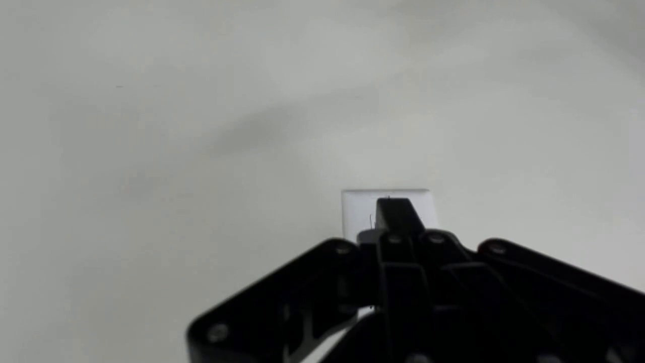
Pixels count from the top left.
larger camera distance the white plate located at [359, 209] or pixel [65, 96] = pixel [65, 96]
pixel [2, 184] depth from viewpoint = 13.0 inches
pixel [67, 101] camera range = 14.8 inches
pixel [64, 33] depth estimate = 16.6 inches
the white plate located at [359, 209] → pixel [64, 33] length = 15.6 inches
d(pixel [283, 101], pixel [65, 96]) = 8.9 inches
